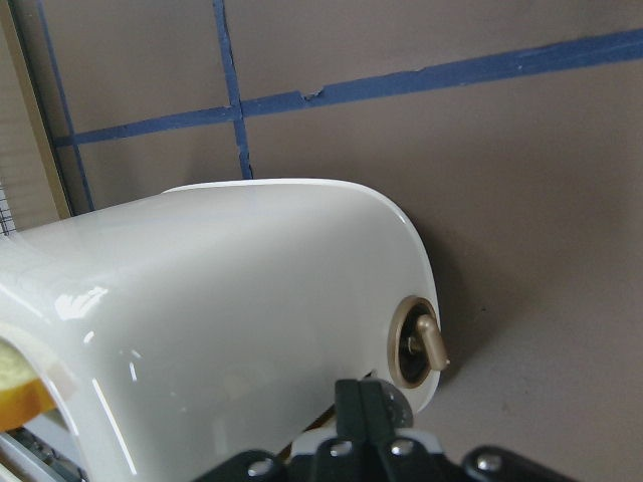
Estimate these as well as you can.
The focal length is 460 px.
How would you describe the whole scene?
A shiny white rounded appliance, which looks like a toaster, lies across a brown surface with strips of blue tape crossing it. Something yellow and orange peeks in at the left edge, near a wooden-looking strip. Black gripper parts with silver screws show along the bottom.
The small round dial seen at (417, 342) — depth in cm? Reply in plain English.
Looking through the camera, the small round dial seen at (417, 342) is about 19.6cm away.
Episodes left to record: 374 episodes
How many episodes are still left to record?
There are 374 episodes left to record.
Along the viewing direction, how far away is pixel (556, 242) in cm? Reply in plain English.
Looking through the camera, pixel (556, 242) is about 19.0cm away.
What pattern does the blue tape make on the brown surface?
Crossing lines, like a grid
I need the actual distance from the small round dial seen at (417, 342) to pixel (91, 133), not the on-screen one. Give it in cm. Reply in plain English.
As the crow flies, the small round dial seen at (417, 342) to pixel (91, 133) is 35.8cm.
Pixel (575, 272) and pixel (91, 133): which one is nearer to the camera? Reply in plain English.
Comparing how far pixel (575, 272) and pixel (91, 133) are from the camera, the nearer is pixel (575, 272).
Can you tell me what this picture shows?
A glossy white appliance with a bronze-coloured lever sits on a brown surface marked with blue tape, with part of a dark gripper at the bottom edge.
